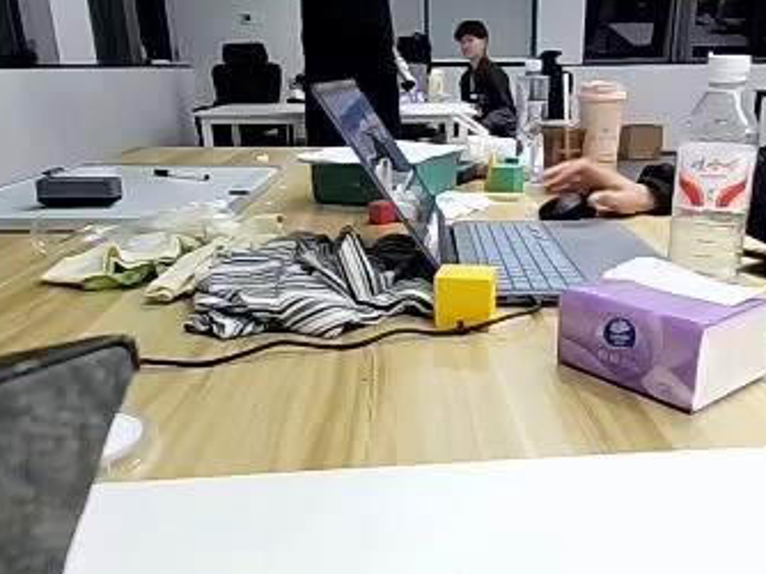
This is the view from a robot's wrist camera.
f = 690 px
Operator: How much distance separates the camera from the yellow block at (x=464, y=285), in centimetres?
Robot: roughly 54.9 centimetres
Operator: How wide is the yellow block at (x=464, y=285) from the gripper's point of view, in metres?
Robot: roughly 0.049 metres
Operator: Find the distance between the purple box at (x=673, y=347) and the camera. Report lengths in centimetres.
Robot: roughly 42.7 centimetres
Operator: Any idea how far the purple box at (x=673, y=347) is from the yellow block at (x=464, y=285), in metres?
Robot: roughly 0.178 metres
